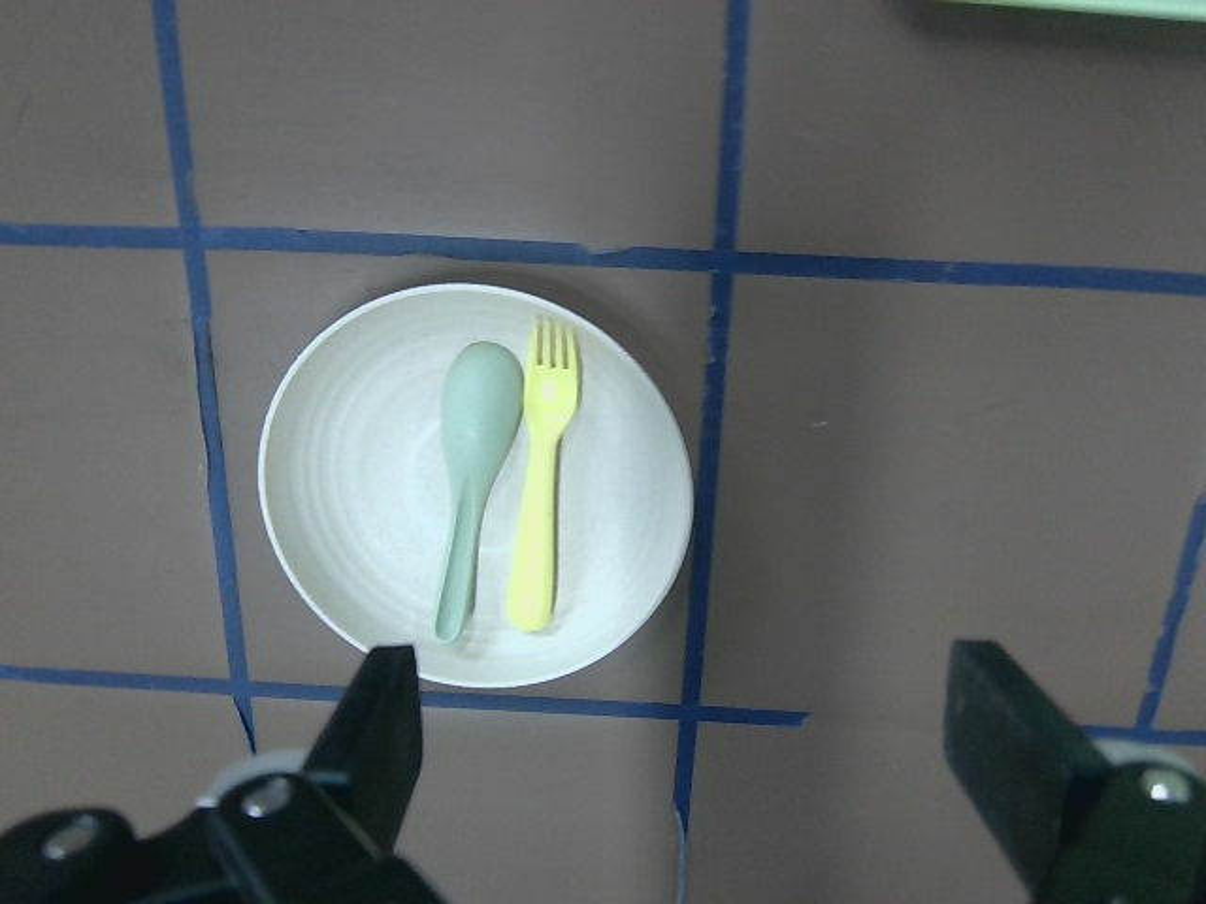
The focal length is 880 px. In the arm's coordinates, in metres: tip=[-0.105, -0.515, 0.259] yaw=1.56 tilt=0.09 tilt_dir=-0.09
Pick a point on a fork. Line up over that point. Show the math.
Fork: pixel (554, 375)
Going straight down, the gripper lands at: (659, 366)
Gap right in the picture ≈ -0.048 m
Gap up in the picture ≈ -0.002 m
Picture right, in the arm's axes = (cos(yaw), sin(yaw)) = (cos(1.56), sin(1.56)) = (0.011, 1.000)
Picture up, in the arm's axes = (-sin(yaw), cos(yaw)) = (-1.000, 0.011)
Move = gap right × picture right + gap up × picture up = -0.048 × (0.011, 1.000) + (-0.002) × (-1.000, 0.011) = (0.001, -0.048) m
Target = tip + move = (-0.105, -0.515) + (0.001, -0.048) = (-0.104, -0.563) m
Distance to move = √(0.001² + (-0.048)²) = 0.048 m
Lined up before the move (within 0.02 m)? 0.048 ≥ 0.02, so no
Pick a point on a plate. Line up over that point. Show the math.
Plate: pixel (353, 481)
Going straight down, the gripper lands at: (659, 366)
Gap right in the picture ≈ -0.149 m
Gap up in the picture ≈ -0.055 m
Picture right, in the arm's axes = (cos(yaw), sin(yaw)) = (cos(1.56), sin(1.56)) = (0.011, 1.000)
Picture up, in the arm's axes = (-sin(yaw), cos(yaw)) = (-1.000, 0.011)
Move = gap right × picture right + gap up × picture up = -0.149 × (0.011, 1.000) + (-0.055) × (-1.000, 0.011) = (0.053, -0.150) m
Target = tip + move = (-0.105, -0.515) + (0.053, -0.150) = (-0.052, -0.665) m
Distance to move = √(0.053² + (-0.150)²) = 0.159 m
Lined up before the move (within 0.02 m)? 0.159 ≥ 0.02, so no
